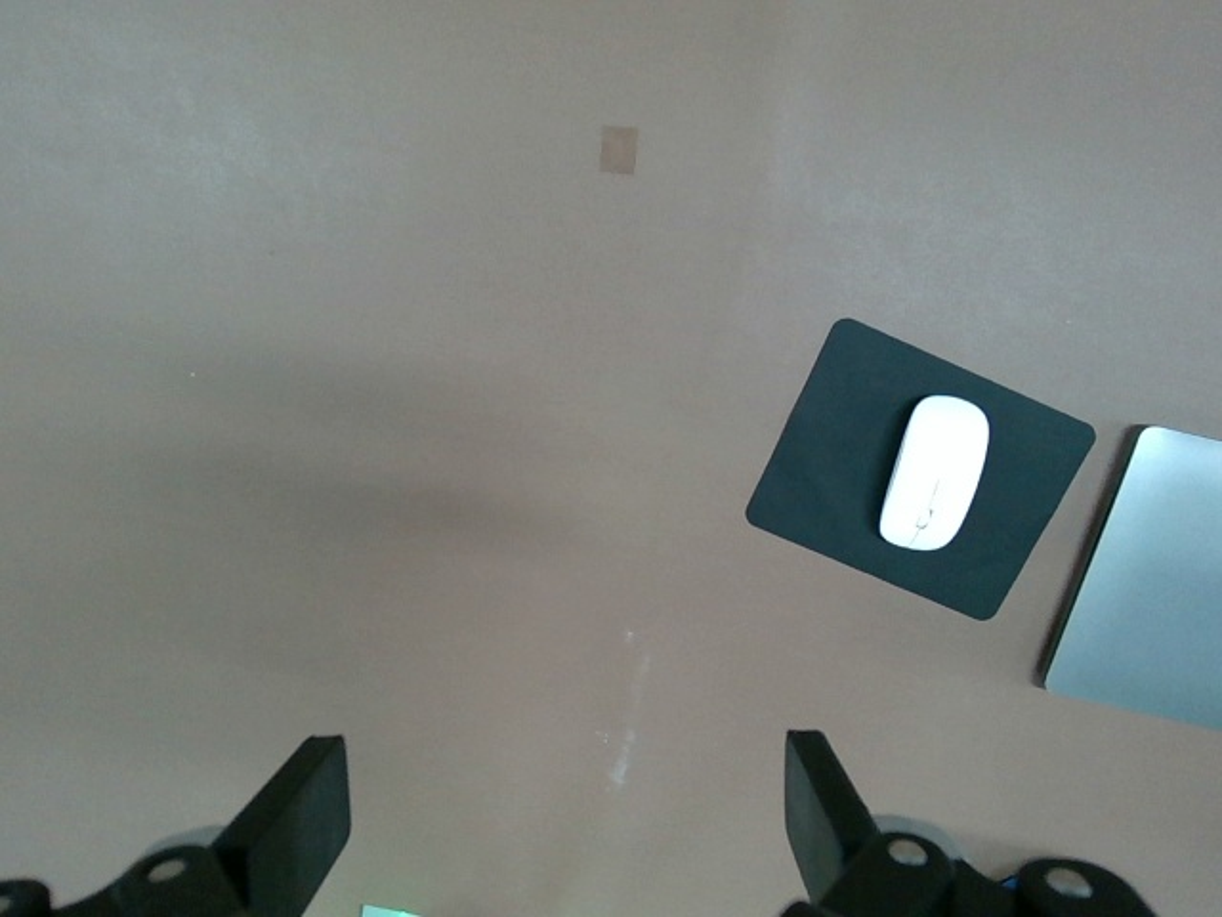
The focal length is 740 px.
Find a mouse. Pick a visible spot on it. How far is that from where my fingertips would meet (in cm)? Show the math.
Where the fingertips would meet: pixel (570, 746), depth ~ 16.4 cm
Mouse: pixel (932, 470), depth ~ 50.8 cm
Ahead = object depth - fingertip depth = 50.8 - 16.4 = 34.4 cm
Right of the fingertips ~ 22.8 cm
Down from the fingertips ~ -5.9 cm
Straight-line distance = sqrt(ahead**2 + right**2 + down**2) = sqrt(34.4**2 + 22.8**2 + (-5.9)**2) = 41.7 cm
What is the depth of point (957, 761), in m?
0.584
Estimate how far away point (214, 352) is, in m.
0.536
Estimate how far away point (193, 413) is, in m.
0.546
